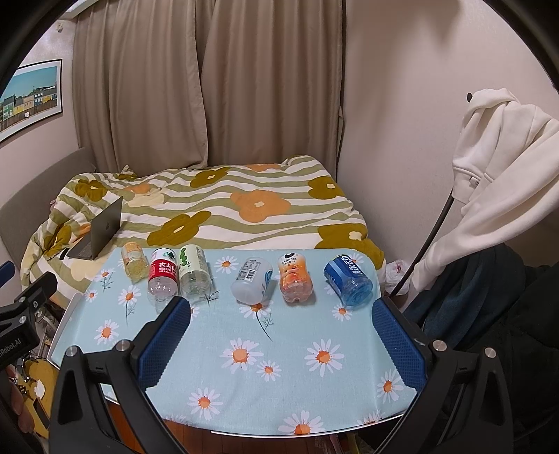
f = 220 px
Of the surface at [284, 93] and the surface at [389, 284], which lies nearer to the camera?
A. the surface at [284, 93]
B. the surface at [389, 284]
B
What distance is there between the surface at [260, 121] and the surface at [222, 335]?
A. 19.3 inches
B. 11.1 inches
C. 33.5 inches
D. 58.1 inches
D
Find the distance between the surface at [389, 284] and the surface at [148, 210].
A. 34.3 inches
B. 48.2 inches
B
Which one is more distant from the lens: the surface at [222, 335] or the surface at [293, 118]?
A. the surface at [222, 335]
B. the surface at [293, 118]
B
closer to camera: the surface at [148, 210] or the surface at [291, 333]?
A. the surface at [291, 333]
B. the surface at [148, 210]
A
camera to the surface at [260, 121] distance pls
A. 55.1 inches
B. 80.5 inches
A
